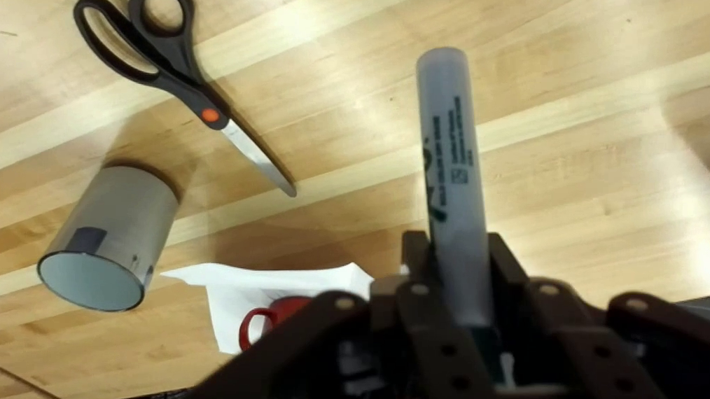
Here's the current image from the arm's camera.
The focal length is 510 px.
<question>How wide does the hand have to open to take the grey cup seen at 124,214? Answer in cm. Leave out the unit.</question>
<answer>7</answer>
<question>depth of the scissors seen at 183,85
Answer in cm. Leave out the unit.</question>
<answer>34</answer>
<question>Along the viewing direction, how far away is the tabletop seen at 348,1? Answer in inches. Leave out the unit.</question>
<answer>12</answer>
